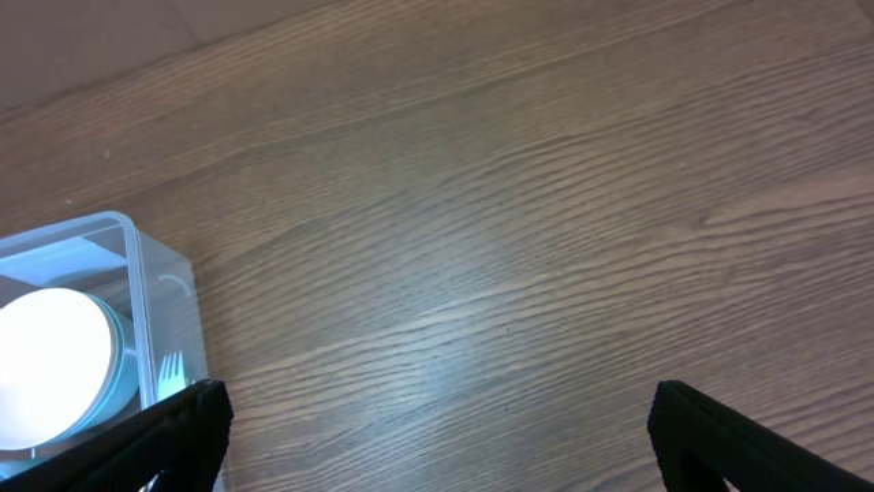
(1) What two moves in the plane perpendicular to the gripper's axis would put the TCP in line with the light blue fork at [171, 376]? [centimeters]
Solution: 19.9 to the left, then 15.8 down
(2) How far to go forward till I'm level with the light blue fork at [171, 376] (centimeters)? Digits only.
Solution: 18.8
